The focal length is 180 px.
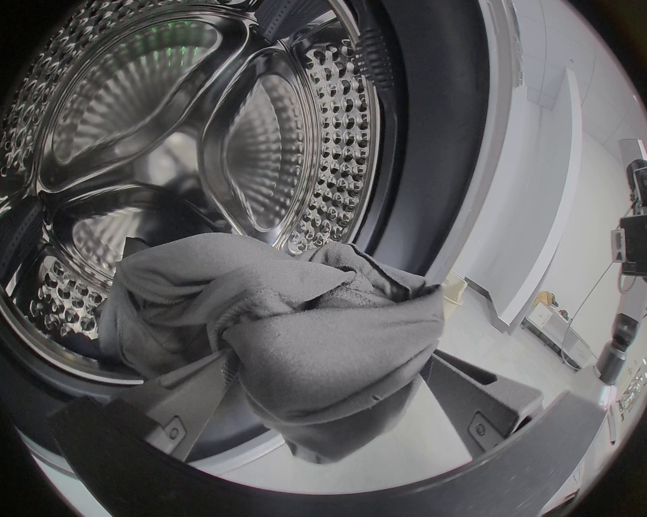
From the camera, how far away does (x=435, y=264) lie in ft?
0.332

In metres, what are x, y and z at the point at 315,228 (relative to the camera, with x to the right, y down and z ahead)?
(-0.014, -0.060, 0.348)

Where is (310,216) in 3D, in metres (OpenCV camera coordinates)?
(-0.025, -0.087, 0.359)

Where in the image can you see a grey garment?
(324, 337)

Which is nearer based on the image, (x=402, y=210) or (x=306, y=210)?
(x=402, y=210)

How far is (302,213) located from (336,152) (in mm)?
144

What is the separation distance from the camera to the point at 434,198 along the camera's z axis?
0.089 m

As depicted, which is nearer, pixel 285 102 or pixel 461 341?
pixel 285 102

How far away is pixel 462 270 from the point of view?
186.3 cm

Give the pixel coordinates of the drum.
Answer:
[169,134]

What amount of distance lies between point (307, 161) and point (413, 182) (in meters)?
0.308

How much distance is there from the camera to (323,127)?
279 millimetres

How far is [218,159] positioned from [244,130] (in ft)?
0.218

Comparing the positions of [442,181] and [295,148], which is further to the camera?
[295,148]

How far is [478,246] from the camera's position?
1697 mm

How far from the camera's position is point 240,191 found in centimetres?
26.9

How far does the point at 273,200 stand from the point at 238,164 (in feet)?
0.365

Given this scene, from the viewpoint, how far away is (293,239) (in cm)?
38.2

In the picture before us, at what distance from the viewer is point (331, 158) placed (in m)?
0.301
